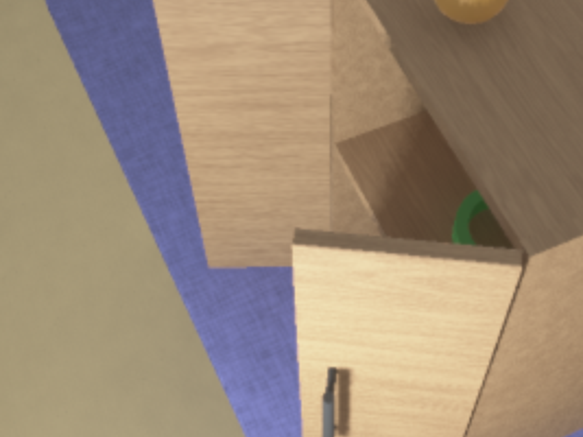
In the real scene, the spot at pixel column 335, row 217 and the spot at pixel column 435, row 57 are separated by 43 centimetres, point to point.
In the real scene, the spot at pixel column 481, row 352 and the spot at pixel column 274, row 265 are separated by 53 centimetres, point to point.
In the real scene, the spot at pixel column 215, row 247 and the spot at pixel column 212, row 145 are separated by 22 centimetres, point to point.
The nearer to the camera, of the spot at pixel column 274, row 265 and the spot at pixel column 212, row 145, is the spot at pixel column 212, row 145.
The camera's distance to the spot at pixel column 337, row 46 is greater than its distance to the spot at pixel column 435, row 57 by 16 centimetres.
